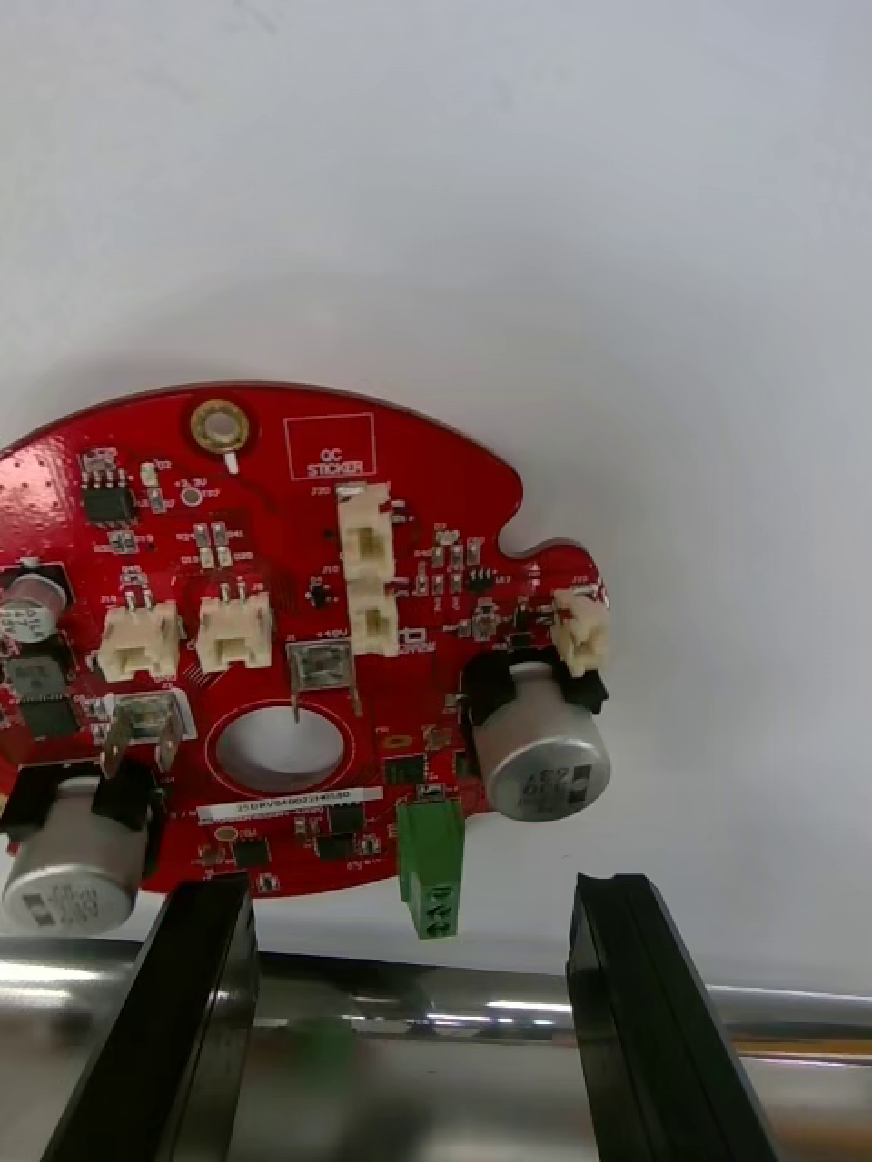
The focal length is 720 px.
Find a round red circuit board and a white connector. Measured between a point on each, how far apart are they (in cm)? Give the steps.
Round red circuit board: pixel (273, 514), depth ≈ 8.0 cm
White connector: pixel (128, 643), depth ≈ 8.3 cm
Difference across the image ≈ 2.3 cm
Depth difference = 8.3 - 8.0 = 0.3 cm
Straight-line distance = √(difference across the image² + depth difference²) = √(2.3² + 0.3²) = 2.3 cm
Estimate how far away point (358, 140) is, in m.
0.077
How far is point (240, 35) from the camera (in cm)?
7.2
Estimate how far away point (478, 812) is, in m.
0.115
